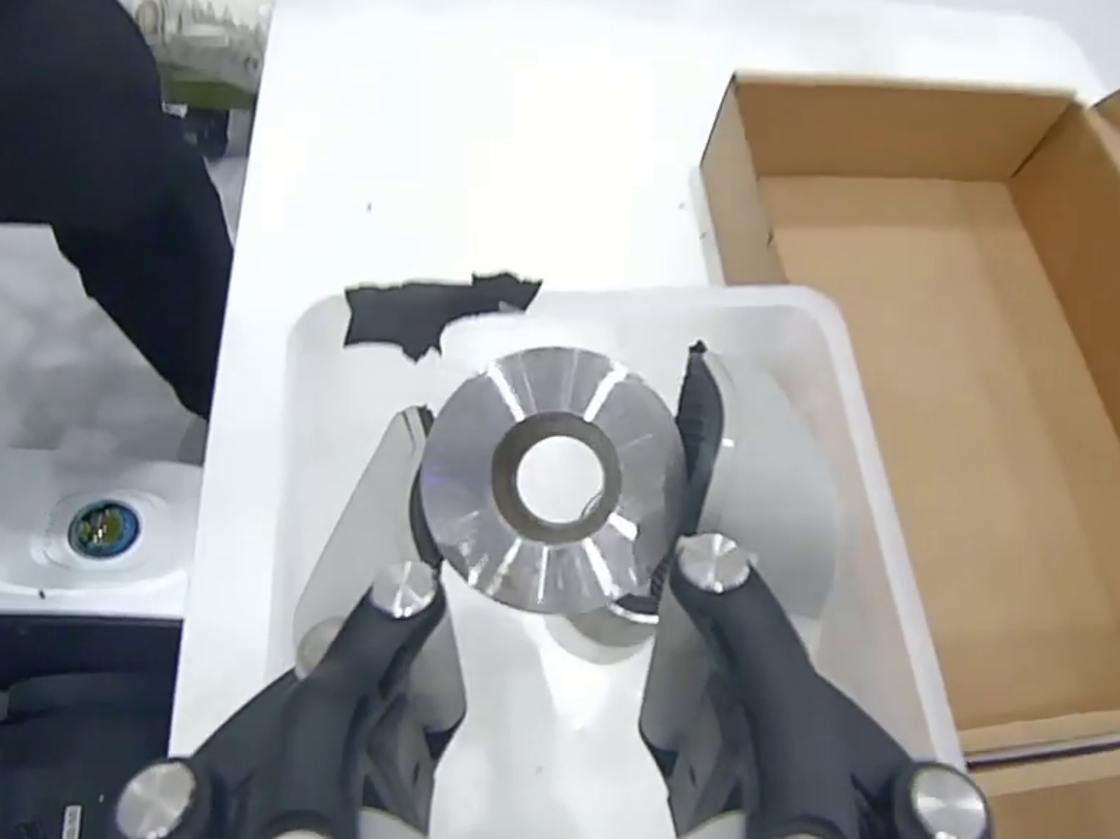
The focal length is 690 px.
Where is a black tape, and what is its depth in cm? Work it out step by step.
Location: (434, 312)
Edge pixels: (348, 326), (523, 311)
Apparent size = sqrt((523 - 348)^2 + (326 - 311)^2) = 176 px
Real size ≈ 6.2 cm
Distance = focal length * real size / apparent size = 690 * 6.2 / 176 = 24.3 cm
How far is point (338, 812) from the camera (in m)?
0.062
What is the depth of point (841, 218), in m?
0.400
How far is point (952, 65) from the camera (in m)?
0.478
